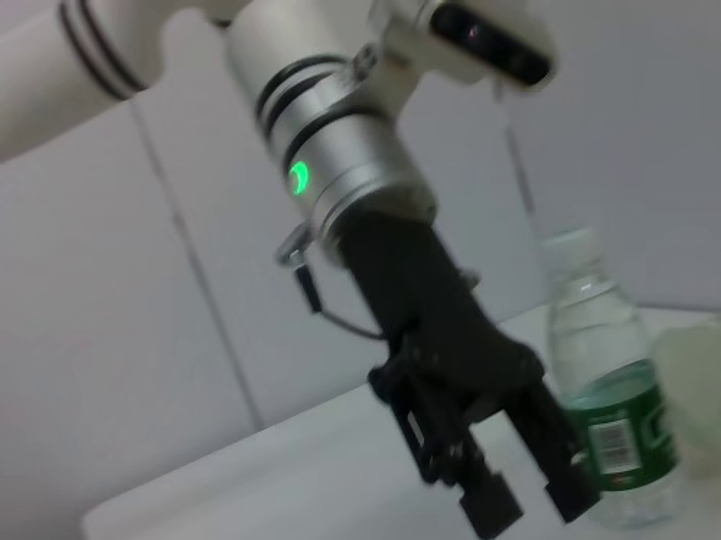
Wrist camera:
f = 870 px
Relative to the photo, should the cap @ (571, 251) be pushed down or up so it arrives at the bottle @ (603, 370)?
down

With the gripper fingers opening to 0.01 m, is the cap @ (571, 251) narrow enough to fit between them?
no

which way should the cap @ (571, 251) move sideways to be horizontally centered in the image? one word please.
left

